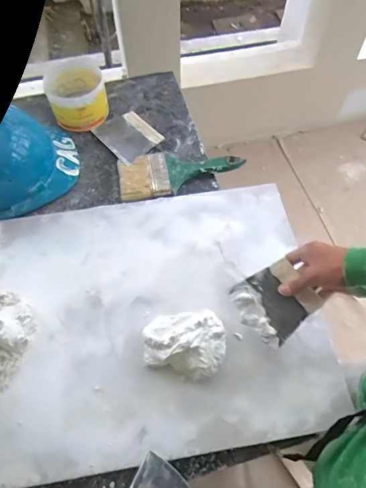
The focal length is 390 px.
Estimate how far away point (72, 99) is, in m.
0.751
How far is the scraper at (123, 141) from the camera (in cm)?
78.1
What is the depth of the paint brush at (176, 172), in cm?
73.1
